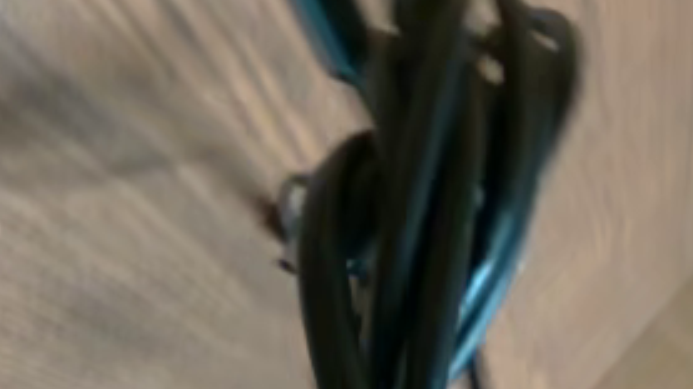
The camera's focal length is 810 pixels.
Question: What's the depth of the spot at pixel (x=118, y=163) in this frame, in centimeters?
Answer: 24.4cm.

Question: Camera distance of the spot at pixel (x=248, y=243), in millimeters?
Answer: 308mm.

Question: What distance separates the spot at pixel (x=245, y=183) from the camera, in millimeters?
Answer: 287mm.

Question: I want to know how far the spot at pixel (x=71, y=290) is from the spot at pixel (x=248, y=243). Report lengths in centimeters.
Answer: 7.0cm.

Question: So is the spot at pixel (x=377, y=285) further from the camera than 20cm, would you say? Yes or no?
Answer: No.

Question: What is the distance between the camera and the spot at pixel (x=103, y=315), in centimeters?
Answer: 27.6cm.

